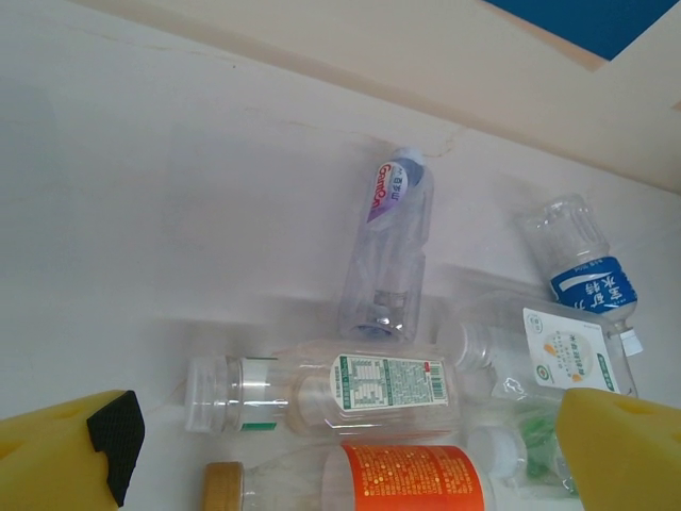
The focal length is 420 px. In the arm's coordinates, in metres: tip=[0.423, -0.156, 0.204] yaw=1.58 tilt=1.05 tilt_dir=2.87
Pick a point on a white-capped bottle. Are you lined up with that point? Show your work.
White-capped bottle: at (384, 281)
Spot straight below the gripper: (225, 463)
Error right in the picture: about 0.092 m
Error up in the picture: about 0.116 m
Picture right, in the arm's axes = (cos(yaw), sin(yaw)) = (cos(1.58), sin(1.58)) = (-0.009, 1.000)
Picture up, in the arm's axes = (-sin(yaw), cos(yaw)) = (-1.000, -0.009)
Move = error right * picture right + error up * picture up = 0.092 * (-0.009, 1.000) + 0.116 * (-1.000, -0.009) = (-0.117, 0.091) m
New position = tip + move = (0.423, -0.156) + (-0.117, 0.091) = (0.306, -0.065) m
Length of the move = sqrt((-0.117)^2 + 0.091^2) = 0.148 m
Lined up (within 0.02 m)? 0.148 >= 0.02, so no
